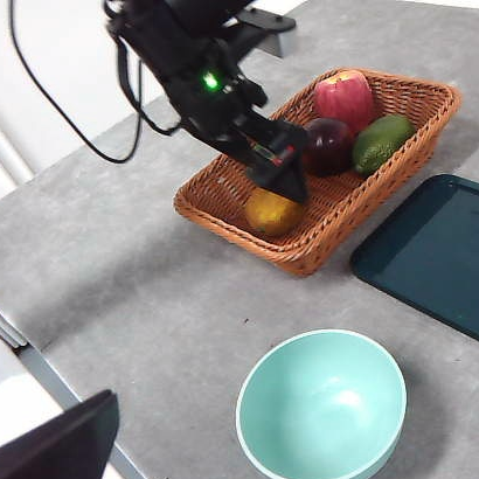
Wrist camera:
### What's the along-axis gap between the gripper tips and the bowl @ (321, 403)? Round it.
25 cm

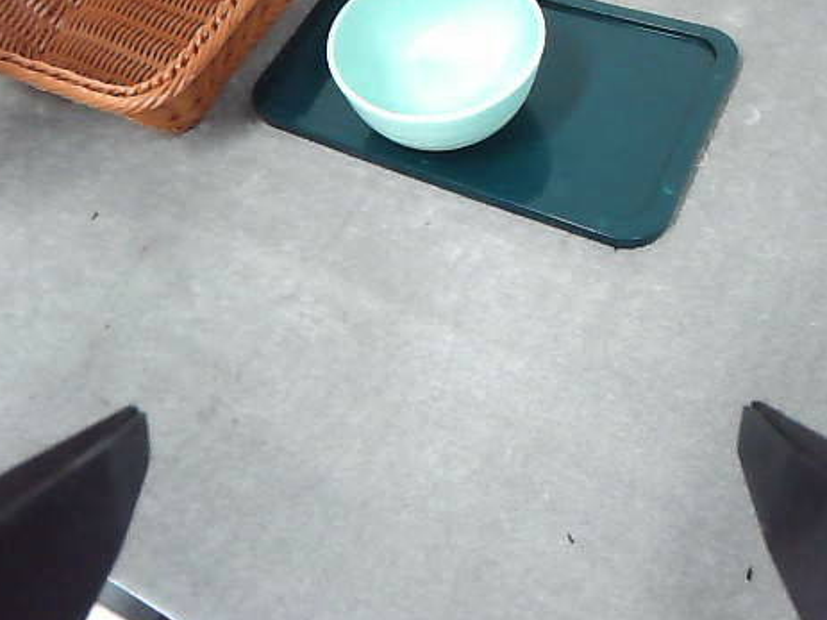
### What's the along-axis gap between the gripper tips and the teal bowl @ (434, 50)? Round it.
39 cm

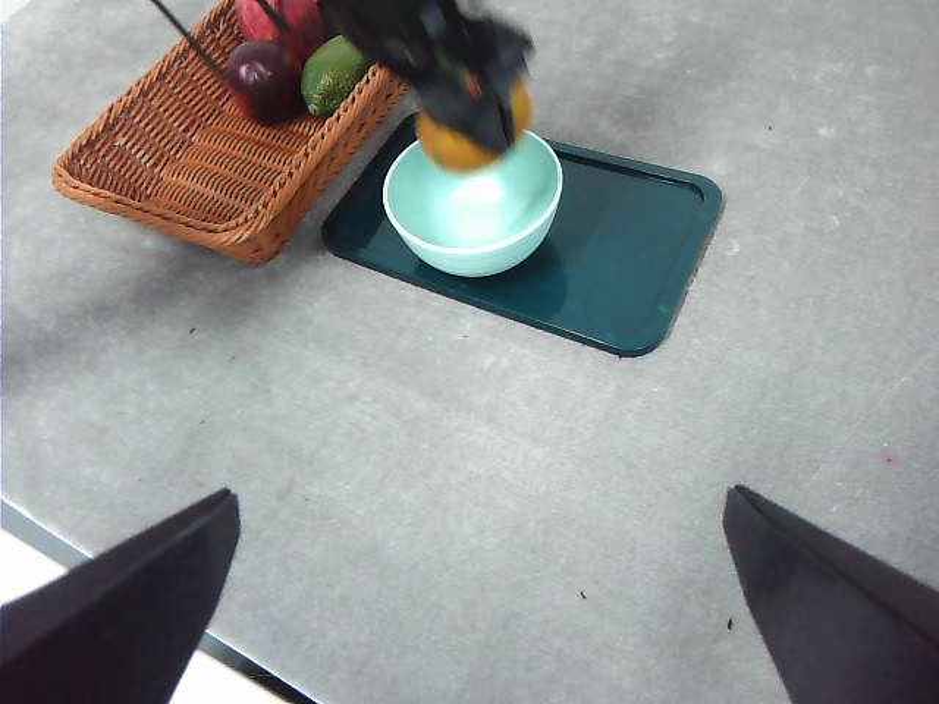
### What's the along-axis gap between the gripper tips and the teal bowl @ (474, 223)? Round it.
38 cm

